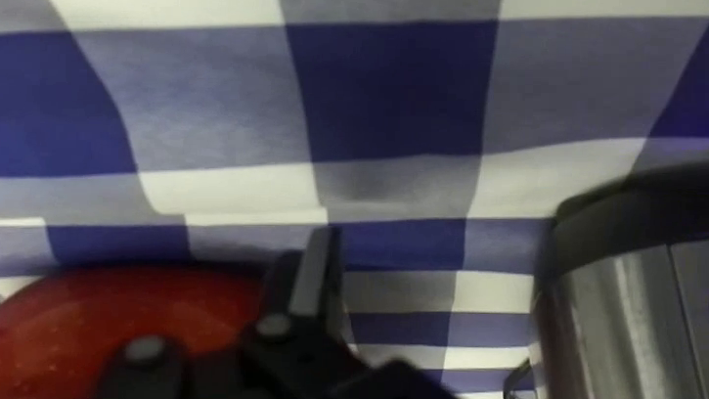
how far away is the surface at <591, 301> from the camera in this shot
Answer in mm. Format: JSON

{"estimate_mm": 182}

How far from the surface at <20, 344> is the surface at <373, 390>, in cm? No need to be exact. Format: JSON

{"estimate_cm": 15}

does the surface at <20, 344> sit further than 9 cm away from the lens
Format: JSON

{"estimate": true}

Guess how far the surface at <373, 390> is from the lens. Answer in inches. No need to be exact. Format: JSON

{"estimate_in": 4}

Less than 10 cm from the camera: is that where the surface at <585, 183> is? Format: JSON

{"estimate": false}

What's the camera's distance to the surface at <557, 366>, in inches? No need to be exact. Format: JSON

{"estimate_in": 8}

